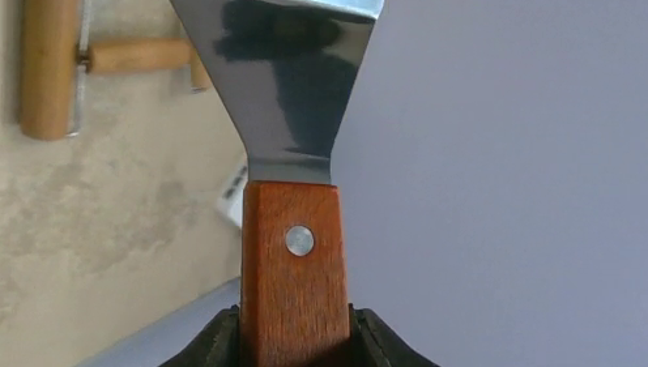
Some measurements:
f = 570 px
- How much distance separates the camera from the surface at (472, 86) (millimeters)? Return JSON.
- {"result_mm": 692}
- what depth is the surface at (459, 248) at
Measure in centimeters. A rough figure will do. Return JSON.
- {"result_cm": 74}
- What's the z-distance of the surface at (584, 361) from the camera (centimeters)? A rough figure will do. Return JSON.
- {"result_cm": 70}
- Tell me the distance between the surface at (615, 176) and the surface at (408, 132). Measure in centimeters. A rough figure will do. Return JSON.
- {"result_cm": 25}
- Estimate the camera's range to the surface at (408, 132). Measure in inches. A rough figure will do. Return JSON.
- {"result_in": 29}
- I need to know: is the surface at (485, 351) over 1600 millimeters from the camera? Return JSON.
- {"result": false}
